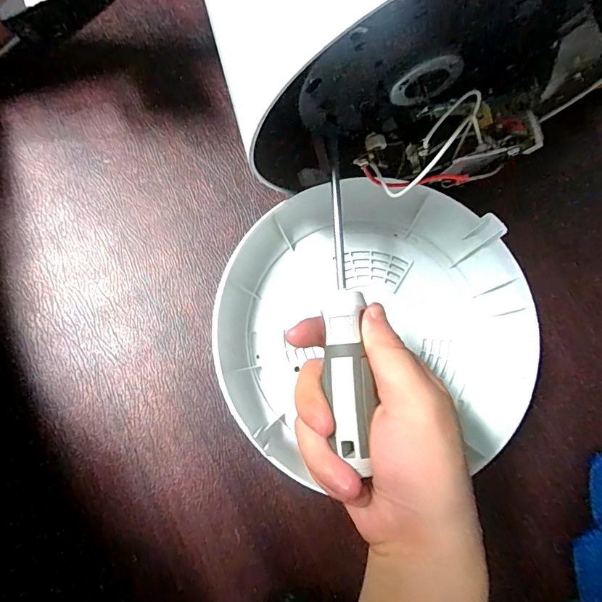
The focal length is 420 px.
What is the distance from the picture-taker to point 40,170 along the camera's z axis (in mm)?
316

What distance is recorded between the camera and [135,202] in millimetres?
314

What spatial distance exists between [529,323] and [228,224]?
223 mm

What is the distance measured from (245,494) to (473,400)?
167 mm

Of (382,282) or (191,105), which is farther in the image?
(191,105)

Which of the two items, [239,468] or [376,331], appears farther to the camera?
[239,468]

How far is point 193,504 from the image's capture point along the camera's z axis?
27.2 cm

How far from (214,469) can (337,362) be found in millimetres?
138

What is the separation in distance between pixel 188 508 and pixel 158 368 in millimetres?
94

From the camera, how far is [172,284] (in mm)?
303

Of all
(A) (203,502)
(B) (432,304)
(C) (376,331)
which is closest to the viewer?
(C) (376,331)

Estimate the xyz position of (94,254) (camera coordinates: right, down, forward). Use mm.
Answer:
(-151, -34, 305)

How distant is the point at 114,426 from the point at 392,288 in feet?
0.70

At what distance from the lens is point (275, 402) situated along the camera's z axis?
0.28m

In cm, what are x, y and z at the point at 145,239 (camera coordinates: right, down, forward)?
(-11.5, -4.5, 30.9)

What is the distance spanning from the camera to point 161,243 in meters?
0.31

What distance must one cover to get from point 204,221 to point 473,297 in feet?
0.68

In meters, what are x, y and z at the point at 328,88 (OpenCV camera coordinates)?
(0.014, -0.110, 0.216)

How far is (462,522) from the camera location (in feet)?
0.56

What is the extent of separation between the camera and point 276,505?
279 millimetres

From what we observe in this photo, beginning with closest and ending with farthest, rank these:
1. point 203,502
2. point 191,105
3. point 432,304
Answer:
point 203,502, point 432,304, point 191,105

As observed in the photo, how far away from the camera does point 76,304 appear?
0.974ft

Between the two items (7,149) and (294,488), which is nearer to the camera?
(294,488)
